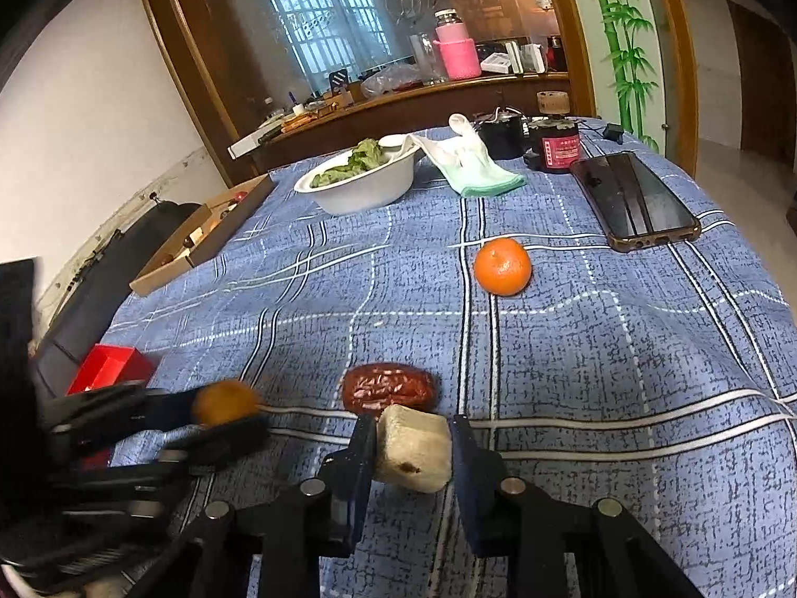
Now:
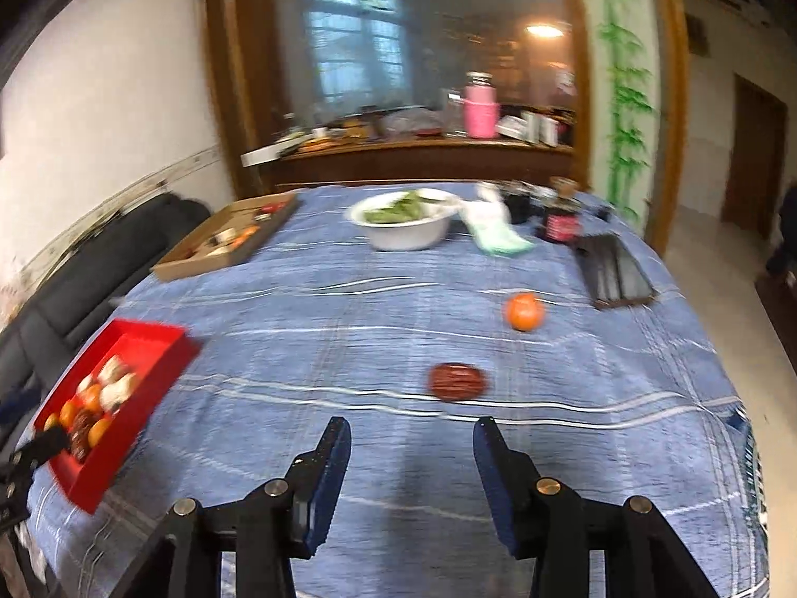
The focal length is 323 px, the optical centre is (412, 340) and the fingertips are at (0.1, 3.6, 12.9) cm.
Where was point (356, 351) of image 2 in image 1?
[284, 352]
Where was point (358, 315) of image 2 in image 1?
[294, 303]
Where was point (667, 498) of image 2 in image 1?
[719, 588]
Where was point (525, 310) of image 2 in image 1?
[504, 265]
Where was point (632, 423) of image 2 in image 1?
[681, 448]
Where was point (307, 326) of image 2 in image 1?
[243, 326]
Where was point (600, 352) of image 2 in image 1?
[625, 319]
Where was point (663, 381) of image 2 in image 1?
[726, 365]
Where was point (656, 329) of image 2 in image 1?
[707, 275]
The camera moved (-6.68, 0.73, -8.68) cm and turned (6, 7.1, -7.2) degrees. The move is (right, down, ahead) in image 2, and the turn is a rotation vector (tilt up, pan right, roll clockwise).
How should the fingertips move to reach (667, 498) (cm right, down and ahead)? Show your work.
Same point in image 1: (719, 588)
Lens distortion: too large to triangulate
Estimated depth ≈ 13.6 cm
Right of the camera ≈ 16.1 cm
Down from the camera ≈ 10.0 cm
Offset = (right, down, depth) - fingertips = (16.1, 10.0, 13.6) - (0.1, 3.6, 12.9) = (16.0, 6.4, 0.7) cm
Between the fingers? no
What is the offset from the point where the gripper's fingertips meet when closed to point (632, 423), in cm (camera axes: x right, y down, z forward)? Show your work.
Same point in image 1: (681, 448)
Lens distortion: too large to triangulate
Estimated depth ≈ 18.4 cm
Right of the camera ≈ 15.6 cm
Down from the camera ≈ 5.9 cm
Offset = (right, down, depth) - fingertips = (15.6, 5.9, 18.4) - (0.1, 3.6, 12.9) = (15.5, 2.3, 5.5) cm
Between the fingers? no
